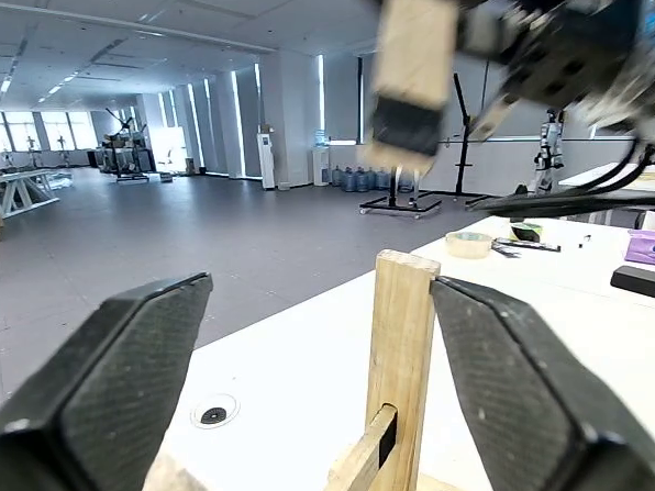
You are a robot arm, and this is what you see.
viewer distance to the point at [231, 421] - 39.3 cm
real distance the point at [119, 471] to the point at [275, 377] - 44.2 cm
far object the point at [323, 434] vs the point at [463, 345] - The point at [323, 434]
